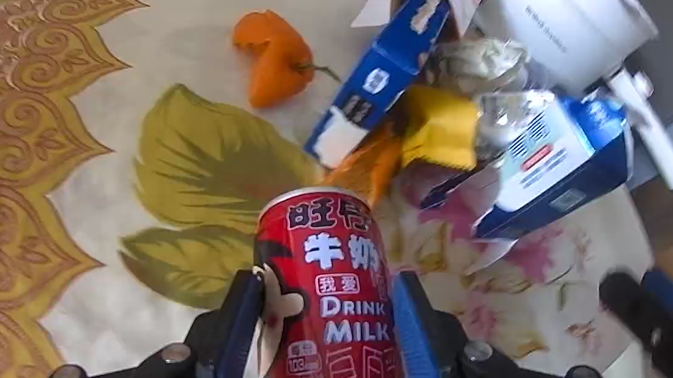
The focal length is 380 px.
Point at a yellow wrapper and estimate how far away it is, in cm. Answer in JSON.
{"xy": [441, 121], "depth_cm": 19.4}
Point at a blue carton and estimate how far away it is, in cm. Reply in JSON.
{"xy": [397, 55], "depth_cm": 15.3}
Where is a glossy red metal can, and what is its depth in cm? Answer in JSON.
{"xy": [329, 358], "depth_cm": 9.5}
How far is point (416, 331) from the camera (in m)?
0.09
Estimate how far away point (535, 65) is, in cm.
31.2
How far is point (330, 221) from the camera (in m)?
0.12
